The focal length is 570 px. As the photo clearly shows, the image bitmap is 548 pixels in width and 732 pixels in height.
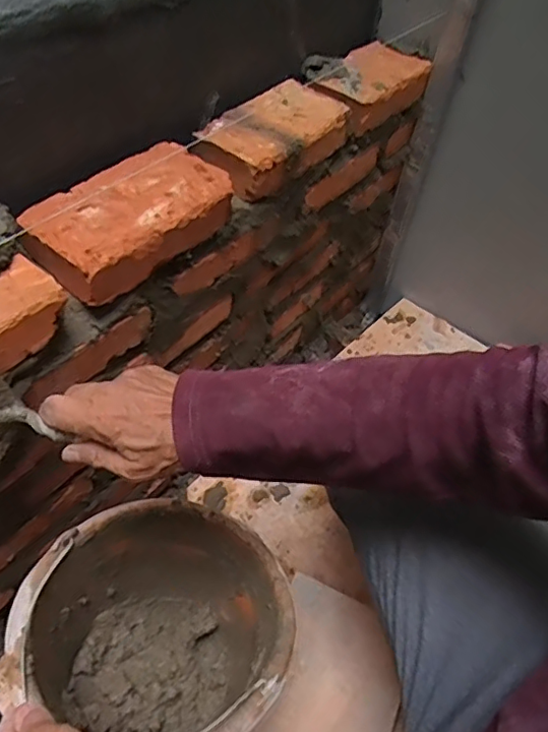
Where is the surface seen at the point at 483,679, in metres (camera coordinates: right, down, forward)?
(0.161, 0.241, 0.439)

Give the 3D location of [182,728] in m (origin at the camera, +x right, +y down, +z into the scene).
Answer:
(-0.094, 0.372, 0.589)

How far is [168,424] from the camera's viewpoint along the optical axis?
0.422m

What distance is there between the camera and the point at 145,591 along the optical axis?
0.669 meters

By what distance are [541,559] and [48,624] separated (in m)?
0.448

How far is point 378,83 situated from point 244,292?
1.047 ft

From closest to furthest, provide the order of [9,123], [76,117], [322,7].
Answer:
[9,123]
[76,117]
[322,7]

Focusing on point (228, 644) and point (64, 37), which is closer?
point (64, 37)

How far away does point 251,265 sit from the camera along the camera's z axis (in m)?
0.692

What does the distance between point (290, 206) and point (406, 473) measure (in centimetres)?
40.5

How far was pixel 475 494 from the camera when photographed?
0.380 m

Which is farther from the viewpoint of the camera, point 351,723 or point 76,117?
point 351,723

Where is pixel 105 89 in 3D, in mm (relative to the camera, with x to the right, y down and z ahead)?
(-154, -252, 522)

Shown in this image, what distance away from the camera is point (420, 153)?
0.859 m

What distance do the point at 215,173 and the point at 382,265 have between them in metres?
0.540

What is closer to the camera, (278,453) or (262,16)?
(278,453)

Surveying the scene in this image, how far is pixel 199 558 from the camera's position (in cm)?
64.3

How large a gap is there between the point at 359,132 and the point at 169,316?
0.352 m

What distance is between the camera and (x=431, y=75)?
30.60 inches

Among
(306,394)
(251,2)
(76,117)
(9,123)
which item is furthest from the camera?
(251,2)

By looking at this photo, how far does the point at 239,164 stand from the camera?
0.594 meters

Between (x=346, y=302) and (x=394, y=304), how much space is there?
9.5 cm

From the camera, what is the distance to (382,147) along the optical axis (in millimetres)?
792
